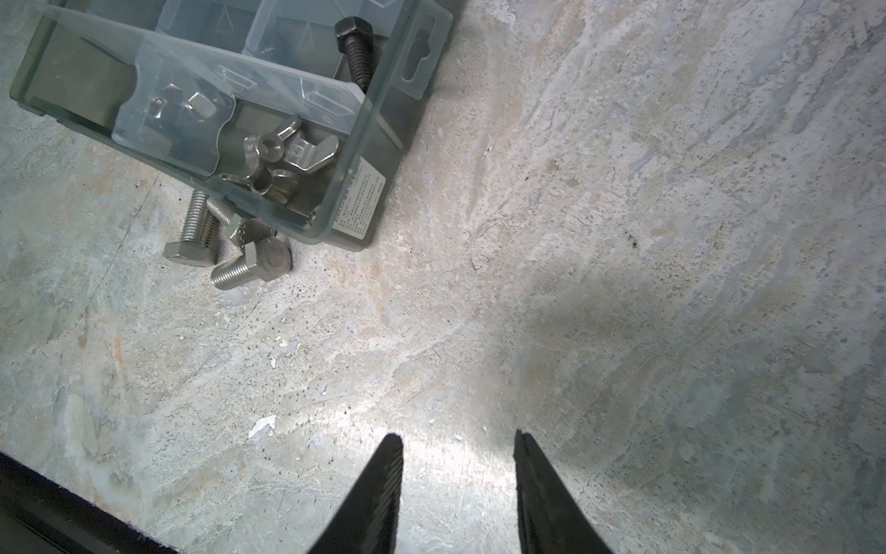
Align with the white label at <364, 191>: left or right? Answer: Left for the white label at <364, 191>.
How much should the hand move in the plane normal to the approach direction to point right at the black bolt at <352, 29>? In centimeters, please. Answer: It's 5.7 centimeters left and 12.5 centimeters up.
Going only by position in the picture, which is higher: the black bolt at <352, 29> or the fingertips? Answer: In the picture, the black bolt at <352, 29> appears higher than the fingertips.
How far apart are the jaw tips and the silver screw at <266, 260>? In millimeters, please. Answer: It's 152 millimeters.
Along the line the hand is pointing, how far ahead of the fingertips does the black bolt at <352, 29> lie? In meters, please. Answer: Still 0.162 meters.
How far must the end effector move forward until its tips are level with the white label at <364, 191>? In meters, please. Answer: I'd say 0.098 meters.
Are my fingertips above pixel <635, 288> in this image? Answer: No.
